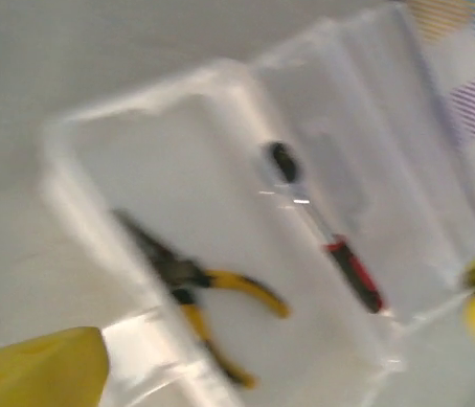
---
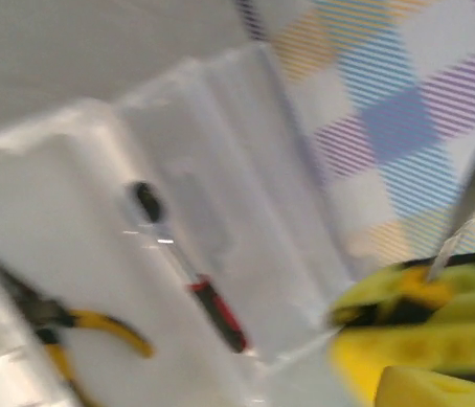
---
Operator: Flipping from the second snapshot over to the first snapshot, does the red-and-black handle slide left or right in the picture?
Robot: Right.
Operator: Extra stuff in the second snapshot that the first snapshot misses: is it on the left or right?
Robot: Right.
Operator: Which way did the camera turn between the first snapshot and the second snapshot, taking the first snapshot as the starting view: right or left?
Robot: Right.
